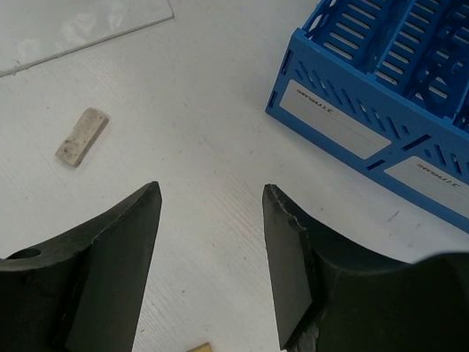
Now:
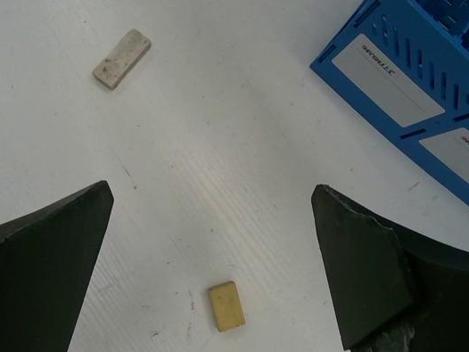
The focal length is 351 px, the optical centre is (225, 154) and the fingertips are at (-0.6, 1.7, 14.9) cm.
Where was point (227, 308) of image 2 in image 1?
out of view
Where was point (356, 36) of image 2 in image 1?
[288, 81]
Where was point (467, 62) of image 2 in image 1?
[385, 96]
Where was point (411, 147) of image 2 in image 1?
[380, 177]
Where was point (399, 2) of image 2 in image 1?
[307, 49]
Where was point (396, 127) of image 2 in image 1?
[359, 160]
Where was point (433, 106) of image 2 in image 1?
[379, 138]
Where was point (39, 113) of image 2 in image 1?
[12, 200]
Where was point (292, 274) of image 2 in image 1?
[270, 328]
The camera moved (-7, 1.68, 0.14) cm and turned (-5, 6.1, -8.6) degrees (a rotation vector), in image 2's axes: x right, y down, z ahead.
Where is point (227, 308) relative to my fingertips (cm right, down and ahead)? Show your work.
Same point in image 1: out of view, so can't triangulate
Depth ≈ 27.1 cm
Right of the camera ≈ 0.1 cm
Down from the camera ≈ 12.1 cm
From the fingertips = (right, down, depth) - fingertips = (0.1, 12.1, 27.1) - (-0.6, 1.7, 14.9) = (0.7, 10.4, 12.2) cm
Between the fingers? no
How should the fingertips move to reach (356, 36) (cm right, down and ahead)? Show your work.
Same point in image 1: (288, 81)
Lens distortion: small
Without the rotation = (288, 81) rotated by (5, -6.1, 8.6) degrees = (264, 57)
Shift in x = 264 - 356 = -92 px
Pixels from centre = 264 - 225 = 39 px
Depth = (focal length · move right - pixels from centre · move ahead) / shift = (351 · (-7) - 39 · 0.14) / (-92) = (-2457 - 5.46) / (-92) = -2462.46 / (-92) = 26.8 cm
Right of the camera = (x - centre x) · depth / focal length = (356 - 225) · 26.8 / 351 = 10.0 cm
Down from the camera = (y - centre y) · depth / focal length = (36 - 154) · 26.8 / 351 = -9.0 cm
From the fingertips = (right, down, depth) - fingertips = (10.0, -9.0, 26.8) - (-0.6, 1.7, 14.9) = (10.6, -10.7, 11.9) cm
Between the fingers? no
